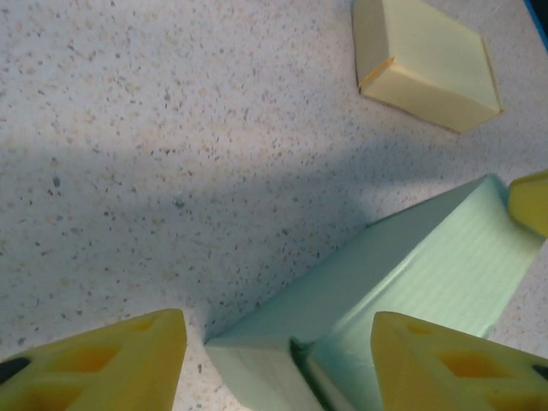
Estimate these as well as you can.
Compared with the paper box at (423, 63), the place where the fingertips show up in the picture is lower.
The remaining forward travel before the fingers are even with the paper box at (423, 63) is 10.0 in.
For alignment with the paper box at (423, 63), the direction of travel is right.
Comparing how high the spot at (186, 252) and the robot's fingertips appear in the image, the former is higher.
